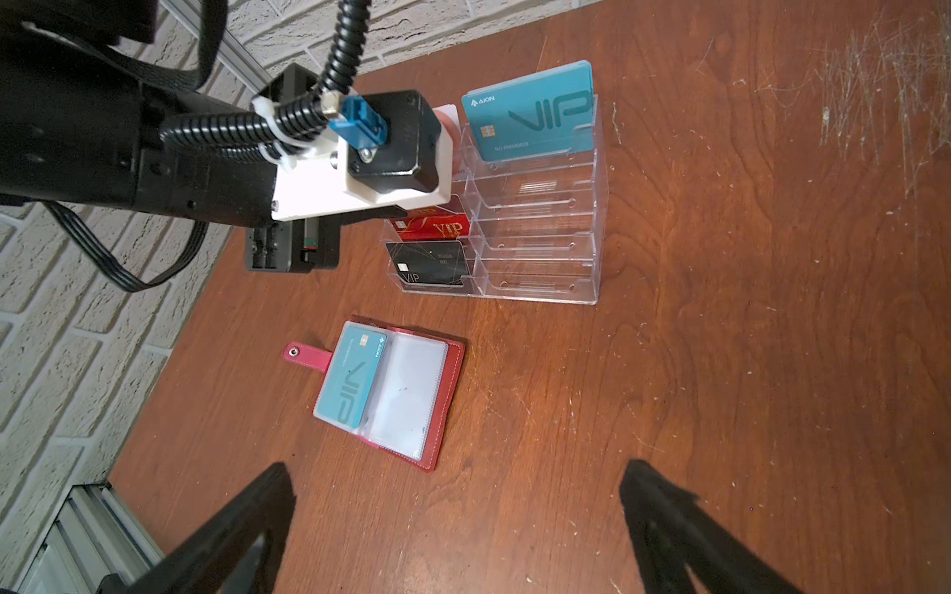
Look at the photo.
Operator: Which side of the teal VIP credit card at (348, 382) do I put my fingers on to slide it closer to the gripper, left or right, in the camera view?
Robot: left
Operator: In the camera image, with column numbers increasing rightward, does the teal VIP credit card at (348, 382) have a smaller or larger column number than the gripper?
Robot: smaller
